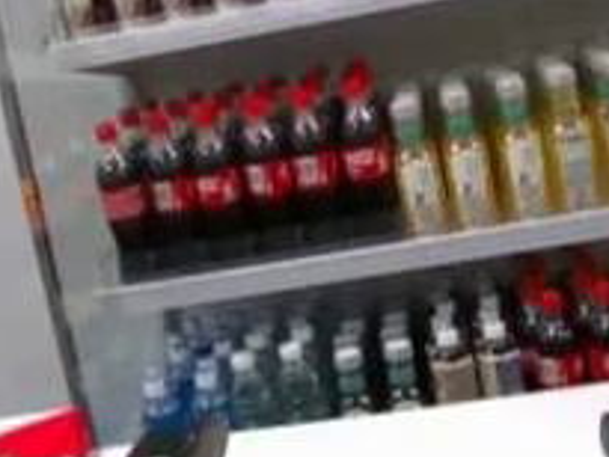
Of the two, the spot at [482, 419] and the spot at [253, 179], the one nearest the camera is the spot at [482, 419].
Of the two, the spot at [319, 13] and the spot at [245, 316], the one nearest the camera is the spot at [319, 13].
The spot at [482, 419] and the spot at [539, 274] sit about 0.94 meters from each other.
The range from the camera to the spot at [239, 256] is 1.41 meters.
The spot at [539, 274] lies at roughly 1.47 meters from the camera.
